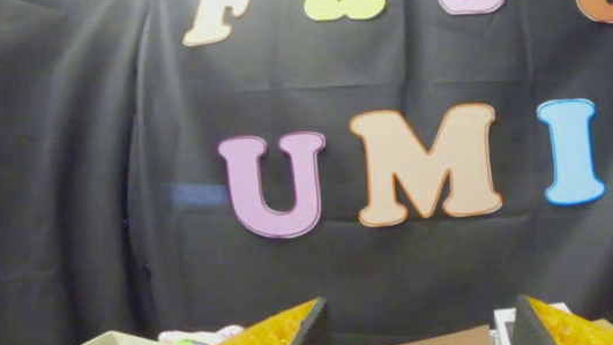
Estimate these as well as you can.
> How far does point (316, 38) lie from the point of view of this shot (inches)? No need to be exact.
40
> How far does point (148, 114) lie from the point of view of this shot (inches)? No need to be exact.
45
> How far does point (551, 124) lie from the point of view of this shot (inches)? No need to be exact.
31
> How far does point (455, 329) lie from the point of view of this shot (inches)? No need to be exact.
34
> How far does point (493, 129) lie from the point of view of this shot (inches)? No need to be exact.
33
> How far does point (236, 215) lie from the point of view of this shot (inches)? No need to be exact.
41
